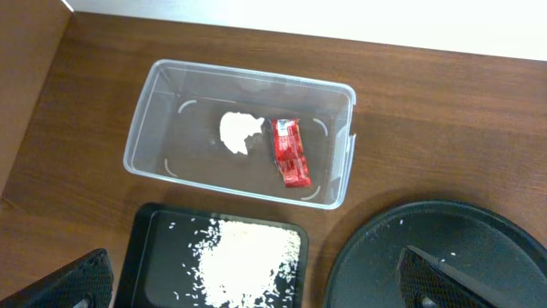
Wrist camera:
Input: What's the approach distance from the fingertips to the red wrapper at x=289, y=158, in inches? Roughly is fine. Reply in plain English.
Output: For the fingertips to be even with the red wrapper at x=289, y=158, the arm must advance 15 inches.
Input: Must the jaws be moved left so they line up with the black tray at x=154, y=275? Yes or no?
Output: yes
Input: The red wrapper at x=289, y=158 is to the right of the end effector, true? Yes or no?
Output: yes
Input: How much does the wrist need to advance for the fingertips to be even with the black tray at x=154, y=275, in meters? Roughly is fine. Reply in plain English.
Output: The axial distance from the jaws to the black tray at x=154, y=275 is 0.27 meters.
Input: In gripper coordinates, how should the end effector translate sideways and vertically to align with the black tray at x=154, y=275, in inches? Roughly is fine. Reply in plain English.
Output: The sideways and vertical offset from the gripper's axis to the black tray at x=154, y=275 is 7 inches to the left and 12 inches down.
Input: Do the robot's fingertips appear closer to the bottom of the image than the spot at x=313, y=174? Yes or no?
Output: Yes.
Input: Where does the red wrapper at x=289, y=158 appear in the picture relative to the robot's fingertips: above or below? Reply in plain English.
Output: In the picture, the red wrapper at x=289, y=158 is above the robot's fingertips.
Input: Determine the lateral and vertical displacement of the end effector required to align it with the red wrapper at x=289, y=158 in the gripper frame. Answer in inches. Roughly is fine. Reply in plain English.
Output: The alignment correction needed for the red wrapper at x=289, y=158 in gripper coordinates is 2 inches to the right and 6 inches down.
